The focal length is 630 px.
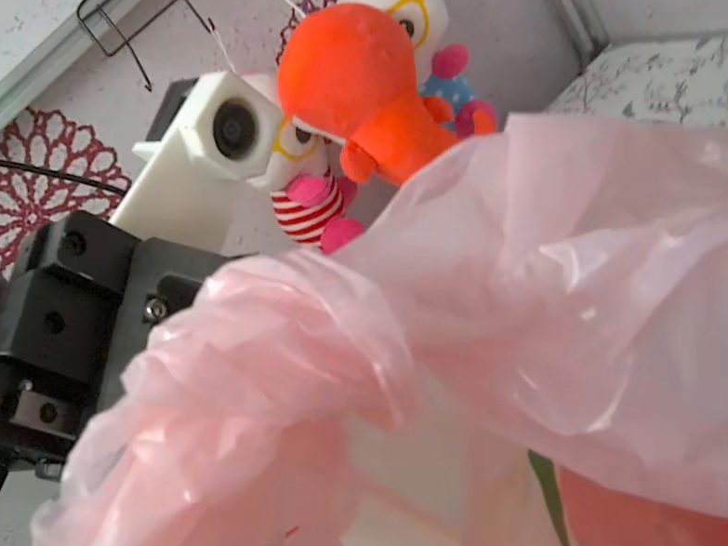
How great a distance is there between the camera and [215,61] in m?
0.61

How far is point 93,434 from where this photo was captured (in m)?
0.10

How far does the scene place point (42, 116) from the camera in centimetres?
56.5

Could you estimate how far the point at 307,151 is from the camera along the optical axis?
1.912ft

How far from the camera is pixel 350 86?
52.2 cm

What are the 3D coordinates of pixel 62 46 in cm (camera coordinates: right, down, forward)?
(-28.0, -19.5, 53.4)

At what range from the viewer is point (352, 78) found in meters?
0.52

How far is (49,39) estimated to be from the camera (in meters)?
0.53

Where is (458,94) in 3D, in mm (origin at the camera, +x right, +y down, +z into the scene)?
(86, -164, 638)

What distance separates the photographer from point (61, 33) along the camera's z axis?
0.53 metres

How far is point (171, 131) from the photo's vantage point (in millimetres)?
220

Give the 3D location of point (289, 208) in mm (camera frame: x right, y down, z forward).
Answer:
(-79, -60, 621)
